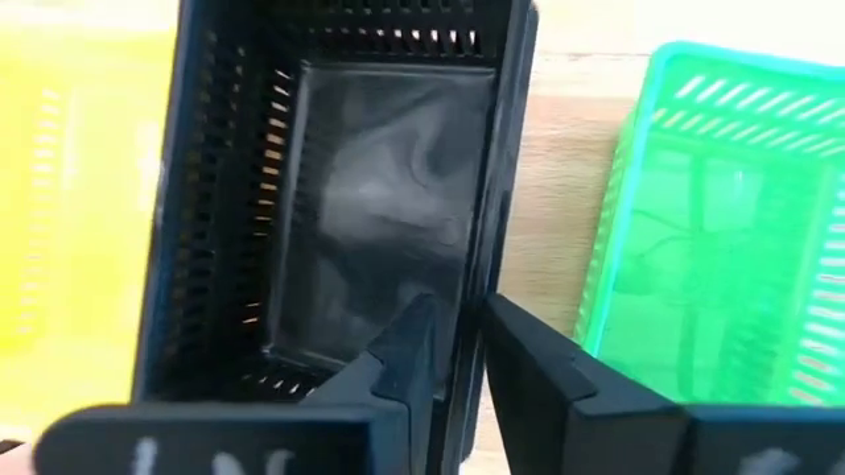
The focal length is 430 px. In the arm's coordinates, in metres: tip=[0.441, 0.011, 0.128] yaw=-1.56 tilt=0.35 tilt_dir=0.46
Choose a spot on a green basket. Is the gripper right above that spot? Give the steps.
Green basket: pixel (710, 312)
Where the gripper would land: (477, 259)
Error right in the picture ~ 0.111 m
Error up in the picture ~ -0.024 m
Picture right, in the arm's axes = (cos(yaw), sin(yaw)) = (cos(-1.56), sin(-1.56)) = (0.011, -1.000)
Picture up, in the arm's axes = (-sin(yaw), cos(yaw)) = (1.000, 0.011)
Move = error right * picture right + error up * picture up = 0.111 * (0.011, -1.000) + (-0.024) * (1.000, 0.011) = (-0.023, -0.111) m
Target = tip + move = (0.441, 0.011) + (-0.023, -0.111) = (0.418, -0.100) m
Length of the move = sqrt((-0.023)**2 + (-0.111)**2) = 0.113 m
Lined up (within 0.02 m)? 0.113 >= 0.02, so no
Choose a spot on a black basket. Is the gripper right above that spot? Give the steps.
Black basket: pixel (345, 116)
Where the gripper would land: (477, 259)
Error right in the picture ~ -0.057 m
Error up in the picture ~ 0.066 m
Picture right, in the arm's axes = (cos(yaw), sin(yaw)) = (cos(-1.56), sin(-1.56)) = (0.011, -1.000)
Picture up, in the arm's axes = (-sin(yaw), cos(yaw)) = (1.000, 0.011)
Move = error right * picture right + error up * picture up = -0.057 * (0.011, -1.000) + 0.066 * (1.000, 0.011) = (0.065, 0.058) m
Target = tip + move = (0.441, 0.011) + (0.065, 0.058) = (0.506, 0.069) m
Length of the move = sqrt(0.065**2 + 0.058**2) = 0.087 m
Lined up (within 0.02 m)? 0.087 >= 0.02, so no
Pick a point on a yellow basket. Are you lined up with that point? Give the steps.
Yellow basket: pixel (86, 50)
Where the gripper would land: (477, 259)
Error right in the picture ~ -0.226 m
Error up in the picture ~ 0.117 m
Picture right, in the arm's axes = (cos(yaw), sin(yaw)) = (cos(-1.56), sin(-1.56)) = (0.011, -1.000)
Picture up, in the arm's axes = (-sin(yaw), cos(yaw)) = (1.000, 0.011)
Move = error right * picture right + error up * picture up = -0.226 * (0.011, -1.000) + 0.117 * (1.000, 0.011) = (0.115, 0.227) m
Target = tip + move = (0.441, 0.011) + (0.115, 0.227) = (0.556, 0.238) m
Length of the move = sqrt(0.115**2 + 0.227**2) = 0.254 m
Lined up (within 0.02 m)? 0.254 >= 0.02, so no
